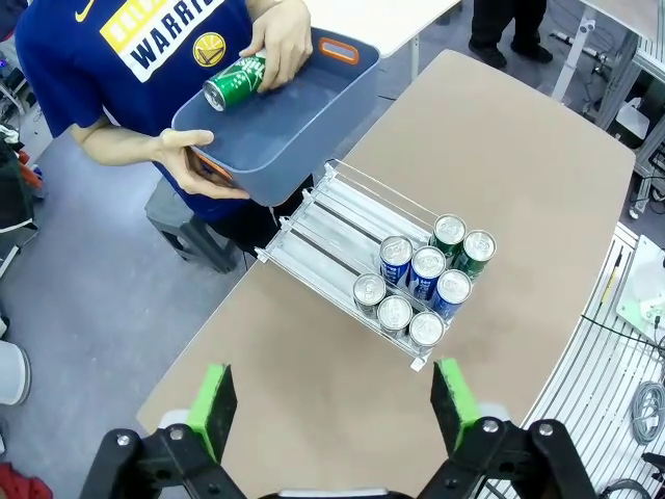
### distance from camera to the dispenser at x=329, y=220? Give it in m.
Close to 0.747 m.

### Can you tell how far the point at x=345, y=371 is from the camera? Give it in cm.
The point at x=345, y=371 sits about 64.5 cm away.

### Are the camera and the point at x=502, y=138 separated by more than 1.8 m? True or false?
false

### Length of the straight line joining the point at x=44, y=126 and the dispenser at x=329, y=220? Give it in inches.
Estimated: 129.1 in.

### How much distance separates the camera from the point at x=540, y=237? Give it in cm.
67.9 cm.

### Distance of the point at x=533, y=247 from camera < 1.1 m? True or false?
true

